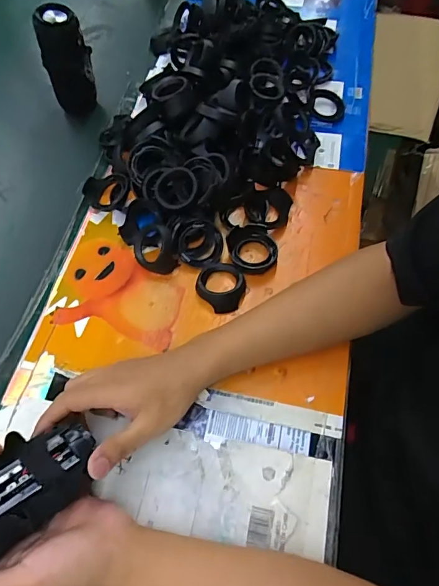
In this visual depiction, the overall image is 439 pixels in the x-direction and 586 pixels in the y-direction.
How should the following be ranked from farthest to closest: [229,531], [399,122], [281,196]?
[399,122], [281,196], [229,531]

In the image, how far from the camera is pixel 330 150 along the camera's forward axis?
25.47 inches

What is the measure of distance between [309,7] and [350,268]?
65.6 centimetres

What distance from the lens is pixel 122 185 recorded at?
0.605 m

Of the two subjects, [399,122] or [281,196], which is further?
[399,122]

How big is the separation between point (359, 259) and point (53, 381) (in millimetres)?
367

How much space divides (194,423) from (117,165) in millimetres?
380

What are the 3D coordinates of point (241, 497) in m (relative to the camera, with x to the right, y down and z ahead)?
(0.022, 0.205, 0.432)

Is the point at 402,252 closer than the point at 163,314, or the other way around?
the point at 402,252

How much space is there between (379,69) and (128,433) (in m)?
0.881

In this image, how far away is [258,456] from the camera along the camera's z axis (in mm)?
445

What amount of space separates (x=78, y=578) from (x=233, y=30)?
776 millimetres

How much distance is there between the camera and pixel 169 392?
43.1 centimetres

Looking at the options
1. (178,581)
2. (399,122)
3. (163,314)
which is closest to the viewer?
(178,581)

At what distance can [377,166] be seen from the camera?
3.775 ft

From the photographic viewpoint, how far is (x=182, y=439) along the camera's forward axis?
46.1cm

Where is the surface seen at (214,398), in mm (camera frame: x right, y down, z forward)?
(-5, 117, 476)

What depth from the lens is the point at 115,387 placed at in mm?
420

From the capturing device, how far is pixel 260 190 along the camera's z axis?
1.981 feet

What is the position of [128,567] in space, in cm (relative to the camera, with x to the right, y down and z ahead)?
(-7.5, 22.5, 35.5)

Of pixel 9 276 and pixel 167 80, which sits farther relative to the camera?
pixel 167 80

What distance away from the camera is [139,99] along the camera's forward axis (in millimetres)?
716

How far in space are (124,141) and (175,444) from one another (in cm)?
42.0
